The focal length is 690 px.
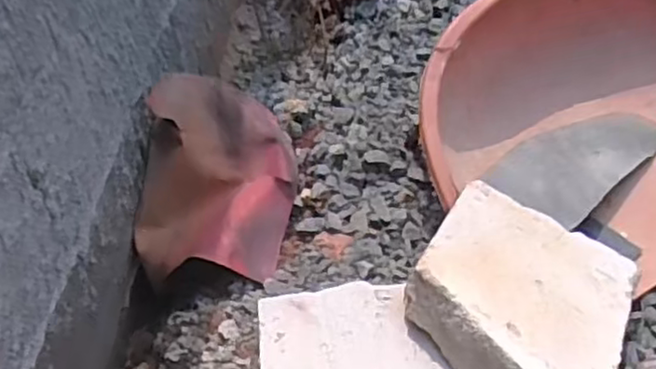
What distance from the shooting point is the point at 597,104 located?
3.085ft

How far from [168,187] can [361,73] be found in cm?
35.4

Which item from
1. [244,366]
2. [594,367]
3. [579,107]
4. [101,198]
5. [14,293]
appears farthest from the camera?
[579,107]

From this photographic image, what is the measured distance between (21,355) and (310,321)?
0.951 feet

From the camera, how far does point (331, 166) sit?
98.1cm

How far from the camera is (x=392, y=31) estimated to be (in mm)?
1132

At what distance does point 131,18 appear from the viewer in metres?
0.938

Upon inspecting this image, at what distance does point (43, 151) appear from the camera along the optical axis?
71.4 centimetres

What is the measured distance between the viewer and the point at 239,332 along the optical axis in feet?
2.659

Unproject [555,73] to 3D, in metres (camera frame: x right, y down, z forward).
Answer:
(0.309, -0.151, 0.943)

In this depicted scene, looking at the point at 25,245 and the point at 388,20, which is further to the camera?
the point at 388,20

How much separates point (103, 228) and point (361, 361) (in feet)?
1.304

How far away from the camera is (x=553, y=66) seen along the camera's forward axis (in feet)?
3.087

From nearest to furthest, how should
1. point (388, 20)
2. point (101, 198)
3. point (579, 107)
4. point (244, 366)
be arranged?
point (244, 366), point (101, 198), point (579, 107), point (388, 20)

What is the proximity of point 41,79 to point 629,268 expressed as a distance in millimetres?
628

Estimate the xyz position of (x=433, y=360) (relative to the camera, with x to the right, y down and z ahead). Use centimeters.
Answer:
(10.0, 16.7, 65.9)

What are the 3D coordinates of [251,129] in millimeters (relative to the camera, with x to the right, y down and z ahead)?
(-106, -75, 961)

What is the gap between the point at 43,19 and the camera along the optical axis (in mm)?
697

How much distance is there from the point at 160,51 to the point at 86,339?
44.2 cm

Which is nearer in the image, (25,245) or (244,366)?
(25,245)

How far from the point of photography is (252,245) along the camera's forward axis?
35.10 inches

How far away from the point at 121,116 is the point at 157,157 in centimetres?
11.4

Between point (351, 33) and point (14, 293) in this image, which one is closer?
point (14, 293)
